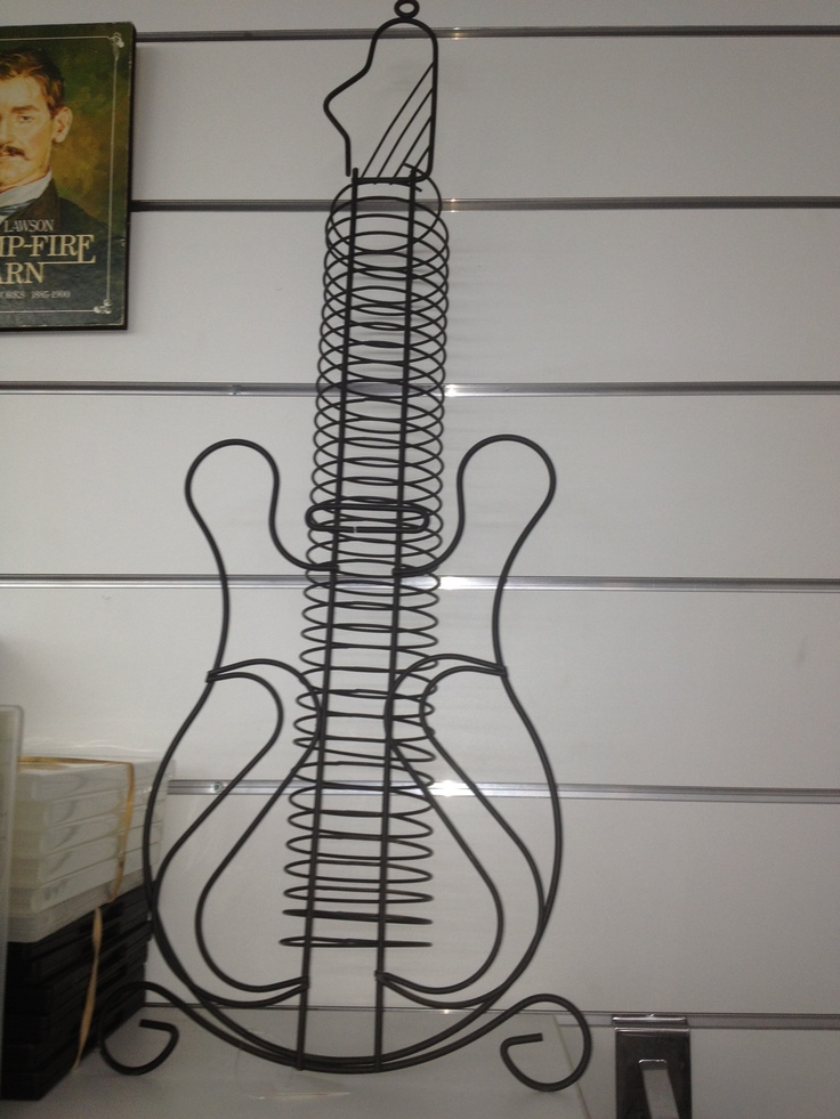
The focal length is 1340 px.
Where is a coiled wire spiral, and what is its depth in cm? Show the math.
Position in the image: (369, 557)
Endpoints: (357, 945), (392, 186)
Span in pixels = √((392 - 357)² + (945 - 186)²) = 760 px
True span ≈ 56.0 cm
Distance = focal length · true span / span in pixels = 1340 · 56.0 / 760 = 98.7 cm
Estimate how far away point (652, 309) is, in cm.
103.5
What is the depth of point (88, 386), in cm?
104.4
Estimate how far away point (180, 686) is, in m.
1.014
